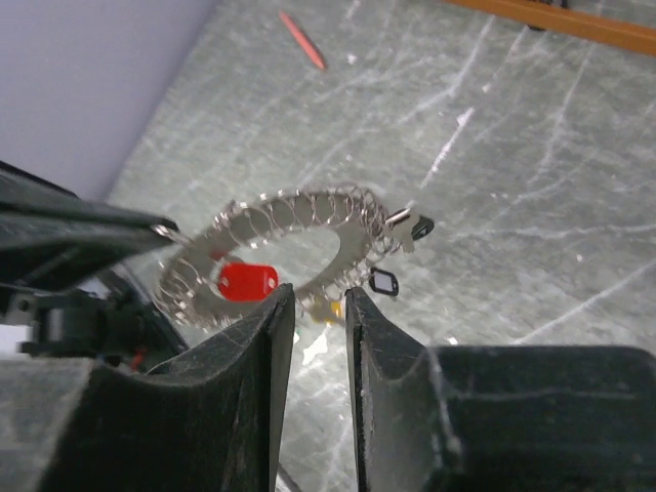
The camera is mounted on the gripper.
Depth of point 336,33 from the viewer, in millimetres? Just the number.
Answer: 532
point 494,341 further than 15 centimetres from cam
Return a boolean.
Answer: true
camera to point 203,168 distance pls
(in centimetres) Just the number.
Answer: 60.5
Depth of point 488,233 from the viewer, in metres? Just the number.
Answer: 0.384
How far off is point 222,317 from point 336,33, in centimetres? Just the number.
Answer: 45.9
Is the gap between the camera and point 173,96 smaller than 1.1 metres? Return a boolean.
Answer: true
